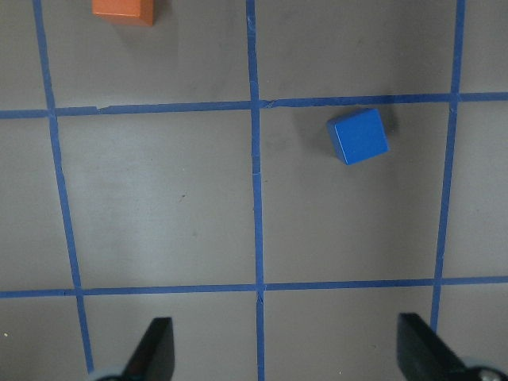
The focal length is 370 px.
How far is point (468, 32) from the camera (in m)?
0.422
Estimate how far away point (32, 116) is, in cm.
44.6
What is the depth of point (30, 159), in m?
0.458
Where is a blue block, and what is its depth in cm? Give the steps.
Pixel: (357, 132)
Edge pixels: (351, 114), (366, 159)
Size in the image = √((366 - 351)² + (159 - 114)²) = 47 px
Physical size ≈ 5.2 cm
Distance from the camera = focal length × physical size / size in the image = 370 × 5.2 / 47 = 40.9 cm
